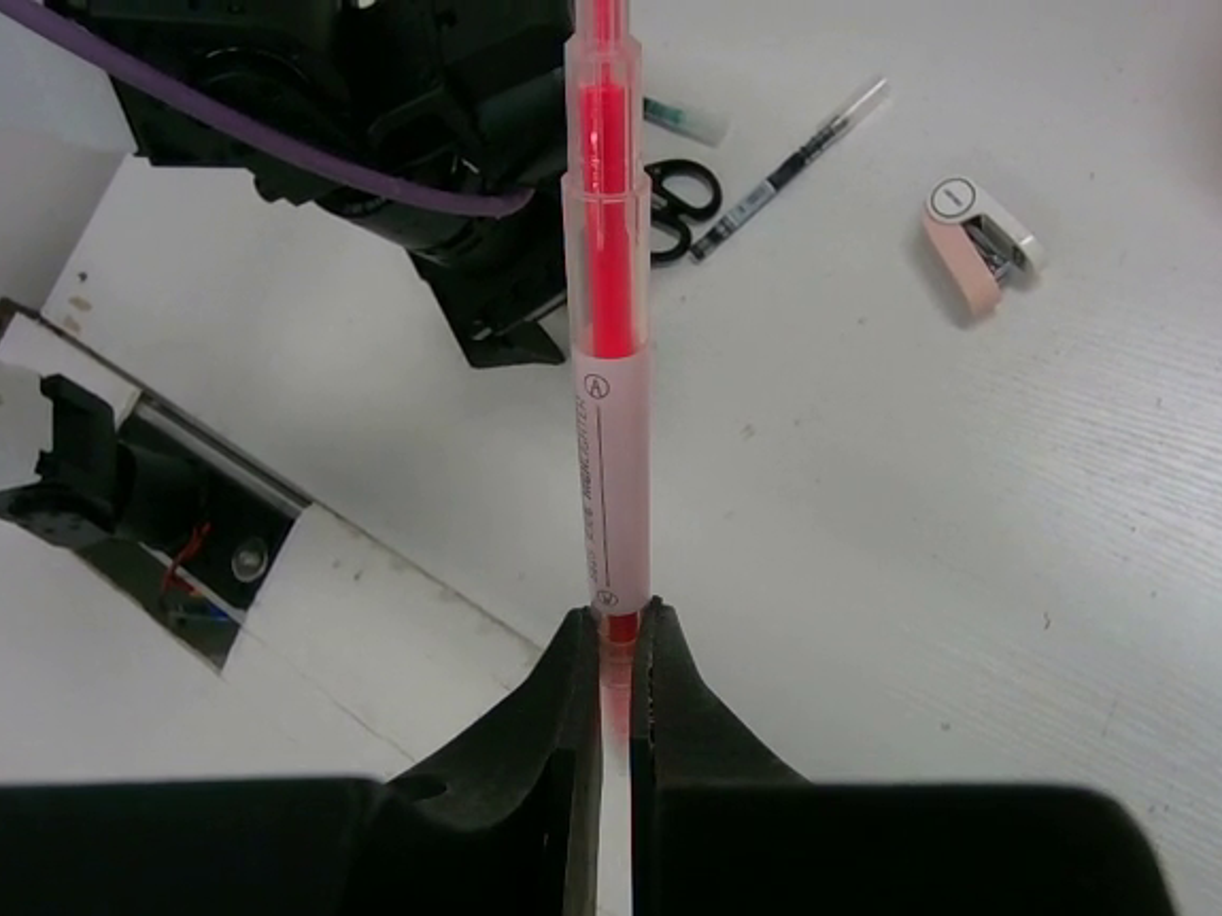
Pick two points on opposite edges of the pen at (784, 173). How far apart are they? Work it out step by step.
True size ≈ 14.4 cm
Opposite edges: (693, 256), (887, 81)
Apparent size = √((887 − 693)² + (256 − 81)²) = 261 px
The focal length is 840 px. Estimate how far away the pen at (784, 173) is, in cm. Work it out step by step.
Depth = focal length × true size ÷ apparent size = 840 × 14.4 ÷ 261 = 46.3 cm
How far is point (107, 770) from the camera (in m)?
0.575
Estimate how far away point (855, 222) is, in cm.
45.6
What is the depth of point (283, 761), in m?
0.521
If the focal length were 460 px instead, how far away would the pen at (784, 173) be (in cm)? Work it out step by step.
Depth = focal length × true size ÷ apparent size = 460 × 14.4 ÷ 261 = 25.4 cm
